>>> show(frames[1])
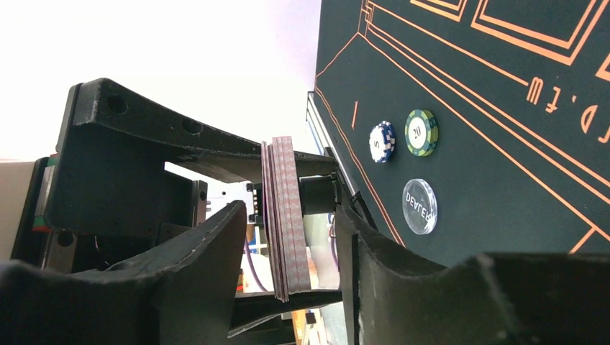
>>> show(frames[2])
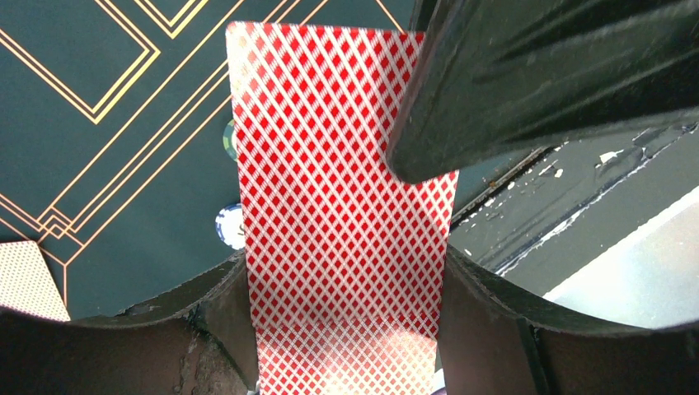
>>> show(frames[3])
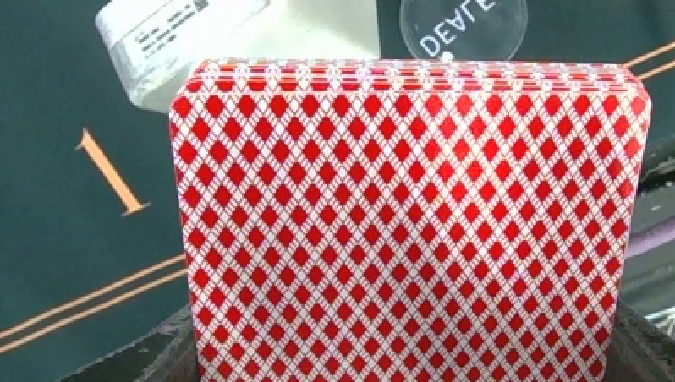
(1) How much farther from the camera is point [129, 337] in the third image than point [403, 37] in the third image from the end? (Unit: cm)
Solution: 9.4 centimetres.
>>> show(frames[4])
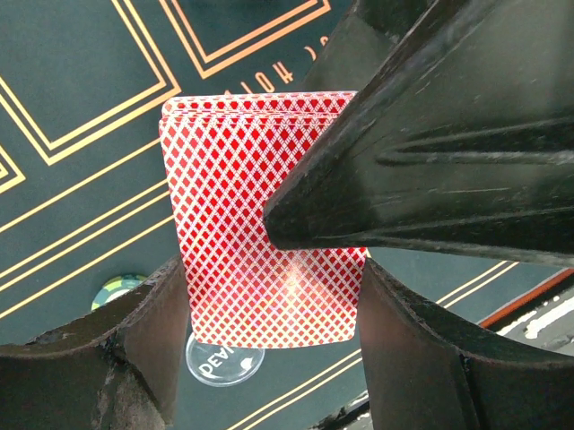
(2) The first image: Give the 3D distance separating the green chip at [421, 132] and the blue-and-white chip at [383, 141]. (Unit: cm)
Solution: 6.2 centimetres.
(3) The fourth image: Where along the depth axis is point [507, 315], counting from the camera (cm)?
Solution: 30.5 centimetres.
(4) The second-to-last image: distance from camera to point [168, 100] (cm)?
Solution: 17.9 centimetres.
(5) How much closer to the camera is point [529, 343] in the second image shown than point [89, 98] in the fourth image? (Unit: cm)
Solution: 12.7 centimetres.
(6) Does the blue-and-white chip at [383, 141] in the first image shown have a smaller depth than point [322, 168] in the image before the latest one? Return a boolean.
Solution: False
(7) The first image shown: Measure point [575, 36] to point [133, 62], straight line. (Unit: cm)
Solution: 69.4 centimetres.
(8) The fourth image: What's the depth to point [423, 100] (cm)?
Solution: 7.3 centimetres.
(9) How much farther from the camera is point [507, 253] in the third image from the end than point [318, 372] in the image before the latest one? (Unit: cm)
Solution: 22.3 centimetres.
